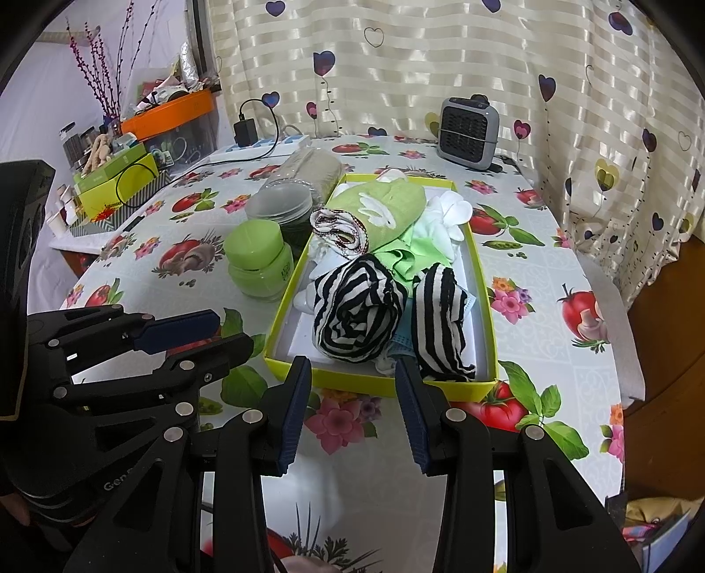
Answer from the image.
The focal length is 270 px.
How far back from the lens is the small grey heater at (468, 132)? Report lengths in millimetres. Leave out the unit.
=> 395
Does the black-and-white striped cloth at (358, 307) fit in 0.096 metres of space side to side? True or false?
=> true
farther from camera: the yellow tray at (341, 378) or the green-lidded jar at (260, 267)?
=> green-lidded jar
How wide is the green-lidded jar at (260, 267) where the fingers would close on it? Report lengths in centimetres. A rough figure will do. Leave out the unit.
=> 6
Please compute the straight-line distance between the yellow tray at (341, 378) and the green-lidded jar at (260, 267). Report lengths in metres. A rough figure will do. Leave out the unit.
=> 0.11
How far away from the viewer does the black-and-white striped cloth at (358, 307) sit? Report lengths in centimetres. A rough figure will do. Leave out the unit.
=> 17
